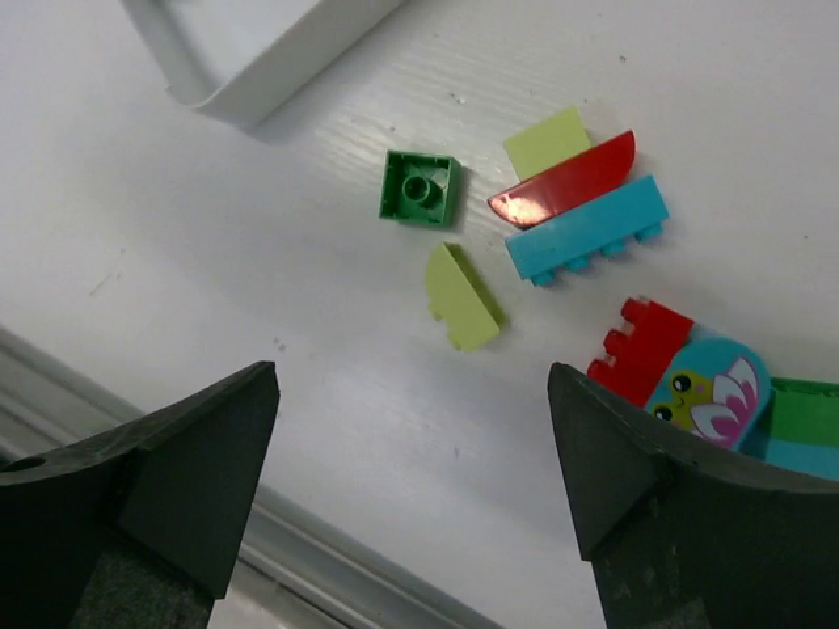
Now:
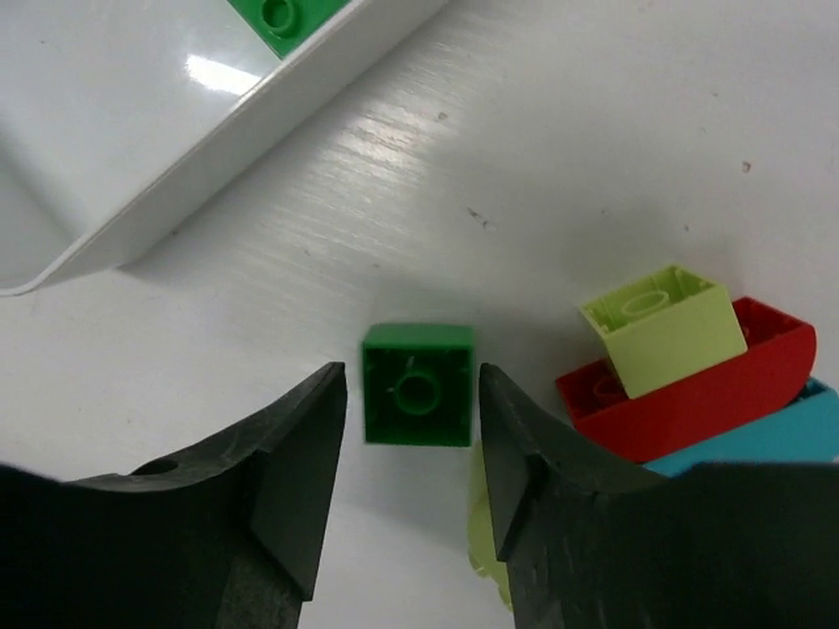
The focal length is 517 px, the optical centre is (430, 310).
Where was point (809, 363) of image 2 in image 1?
[632, 155]
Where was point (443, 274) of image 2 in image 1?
[433, 132]
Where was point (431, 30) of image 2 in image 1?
out of view
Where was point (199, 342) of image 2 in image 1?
[290, 177]
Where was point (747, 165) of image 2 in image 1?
[623, 58]
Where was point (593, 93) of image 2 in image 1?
[525, 19]
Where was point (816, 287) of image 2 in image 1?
[675, 139]
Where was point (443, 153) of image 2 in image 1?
[437, 58]
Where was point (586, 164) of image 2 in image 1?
[520, 61]
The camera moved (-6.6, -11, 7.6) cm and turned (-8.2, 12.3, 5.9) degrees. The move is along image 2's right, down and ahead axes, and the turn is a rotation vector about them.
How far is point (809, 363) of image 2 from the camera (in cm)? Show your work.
Match in image 1: (632, 155)
Lens distortion: small
Without the rotation = (632, 155) rotated by (8.2, -12.3, -5.9) degrees = (499, 67)
Shift in x = 499 − 809 = -310 px
Pixels from centre = 499 − 430 = 69 px
Depth = (focal length × move right − pixels from centre × move ahead) / shift = (517 × (-6.6) − 69 × 7.6) / (-310) = (-3412.2 − 524.4) / (-310) = -3936.6 / (-310) = 12.7 cm
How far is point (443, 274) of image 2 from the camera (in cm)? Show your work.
Match in image 1: (433, 132)
Lens distortion: small
Without the rotation = (433, 132) rotated by (8.2, -12.3, -5.9) degrees = (293, 45)
Shift in y = 45 − 274 = -229 px
Pixels from centre = 45 − 310 = -265 px
Depth = (focal length × move down − pixels from centre × move ahead) / shift = (517 × (-11) − (-265) × 7.6) / (-229) = (-5687 − (-2014)) / (-229) = -3673 / (-229) = 16.0 cm
